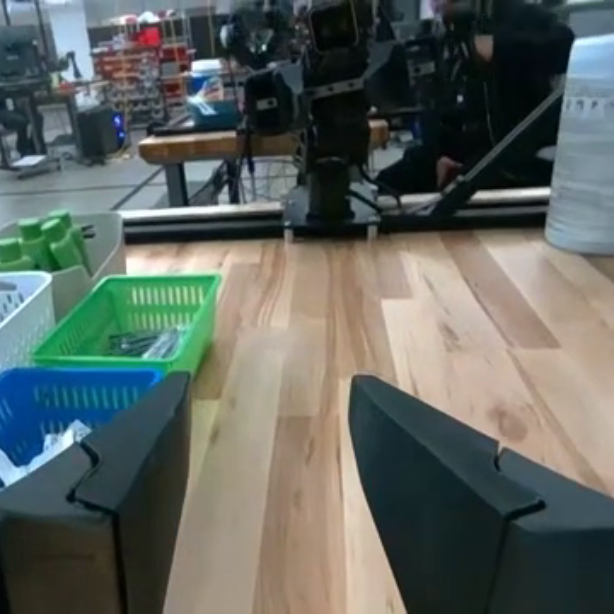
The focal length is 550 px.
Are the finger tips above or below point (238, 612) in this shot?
above
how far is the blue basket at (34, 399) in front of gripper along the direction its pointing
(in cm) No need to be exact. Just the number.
23
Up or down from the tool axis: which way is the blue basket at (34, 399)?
down
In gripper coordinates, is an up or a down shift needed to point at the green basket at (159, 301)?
down
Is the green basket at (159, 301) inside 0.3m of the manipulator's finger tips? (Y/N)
N
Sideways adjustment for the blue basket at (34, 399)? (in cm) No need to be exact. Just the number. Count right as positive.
-14
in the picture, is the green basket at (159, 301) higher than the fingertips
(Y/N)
Y
